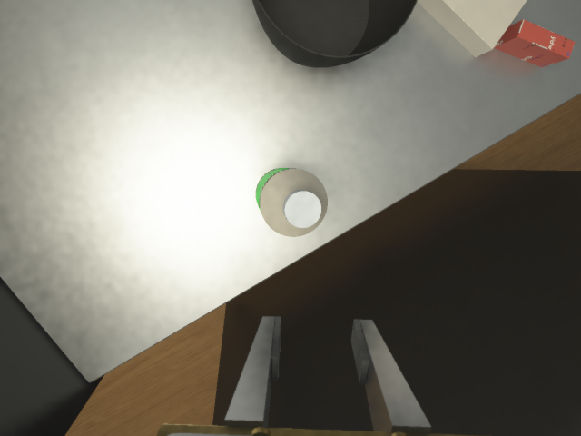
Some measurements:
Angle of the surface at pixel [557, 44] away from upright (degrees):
90
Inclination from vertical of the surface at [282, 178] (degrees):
33
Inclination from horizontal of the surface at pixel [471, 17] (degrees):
0
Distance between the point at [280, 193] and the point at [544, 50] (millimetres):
378
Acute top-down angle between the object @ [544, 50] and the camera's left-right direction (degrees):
15
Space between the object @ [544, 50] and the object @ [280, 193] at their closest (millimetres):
297
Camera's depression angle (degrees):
77
